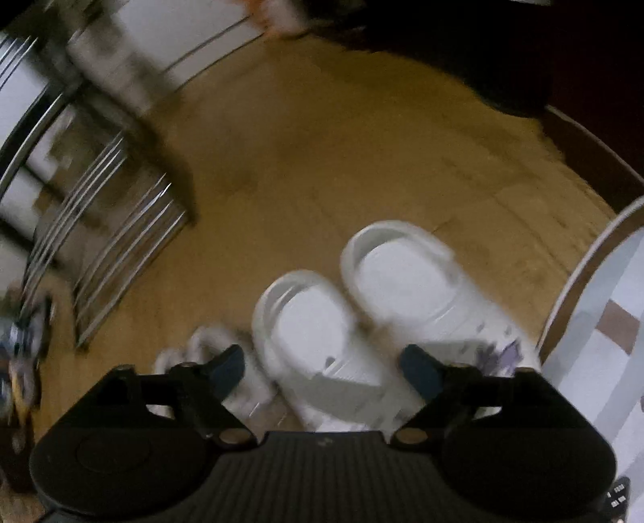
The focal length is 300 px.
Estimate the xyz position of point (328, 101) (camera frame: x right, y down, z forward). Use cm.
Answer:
(1.2, -35.3, 52.3)

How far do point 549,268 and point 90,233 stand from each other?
40.80 inches

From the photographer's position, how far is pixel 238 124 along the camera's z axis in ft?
2.002

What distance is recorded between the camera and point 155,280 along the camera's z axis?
0.463 metres

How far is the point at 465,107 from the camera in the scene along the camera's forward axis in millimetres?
390

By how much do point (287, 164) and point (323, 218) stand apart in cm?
14.9

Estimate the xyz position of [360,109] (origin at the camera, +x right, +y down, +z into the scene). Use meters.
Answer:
(0.068, -0.305, 0.475)

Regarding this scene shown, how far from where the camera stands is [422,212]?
33.3 cm

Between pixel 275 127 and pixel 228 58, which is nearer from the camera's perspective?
pixel 275 127

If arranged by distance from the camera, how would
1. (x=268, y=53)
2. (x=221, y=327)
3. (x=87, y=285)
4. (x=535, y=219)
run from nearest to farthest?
1. (x=535, y=219)
2. (x=221, y=327)
3. (x=87, y=285)
4. (x=268, y=53)

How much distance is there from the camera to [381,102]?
0.464 m

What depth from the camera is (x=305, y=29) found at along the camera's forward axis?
33.93 inches

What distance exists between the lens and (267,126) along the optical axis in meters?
0.554

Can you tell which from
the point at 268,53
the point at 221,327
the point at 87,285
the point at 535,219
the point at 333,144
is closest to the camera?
the point at 535,219

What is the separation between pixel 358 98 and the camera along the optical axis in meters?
0.494

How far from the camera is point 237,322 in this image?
1.179 ft

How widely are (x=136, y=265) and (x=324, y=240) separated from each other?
392 mm

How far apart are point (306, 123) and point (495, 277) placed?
1.397 ft

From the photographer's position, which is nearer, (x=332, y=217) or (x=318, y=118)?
(x=332, y=217)

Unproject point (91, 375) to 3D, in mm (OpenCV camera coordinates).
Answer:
(-440, 181, 431)

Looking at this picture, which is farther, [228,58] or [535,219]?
[228,58]

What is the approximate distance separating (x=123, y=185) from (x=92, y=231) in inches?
6.58

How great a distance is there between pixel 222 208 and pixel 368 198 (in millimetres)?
248
